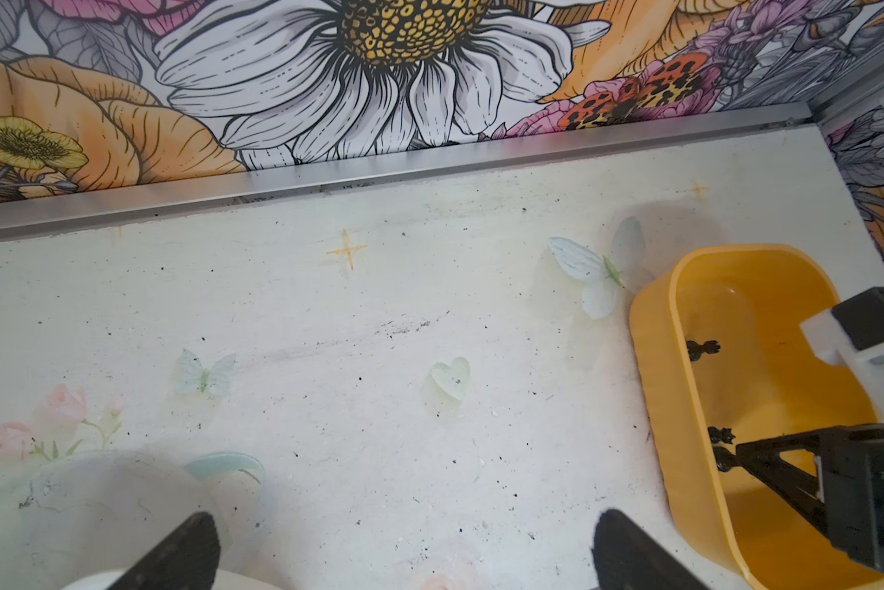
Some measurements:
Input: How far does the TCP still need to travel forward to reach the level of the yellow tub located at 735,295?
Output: About 0.285 meters along the axis.
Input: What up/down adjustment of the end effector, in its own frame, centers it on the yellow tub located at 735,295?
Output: It's 0.068 meters down.
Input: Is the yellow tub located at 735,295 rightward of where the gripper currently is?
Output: Yep.
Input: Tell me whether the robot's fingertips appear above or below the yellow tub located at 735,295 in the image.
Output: In the image, the robot's fingertips are below the yellow tub located at 735,295.
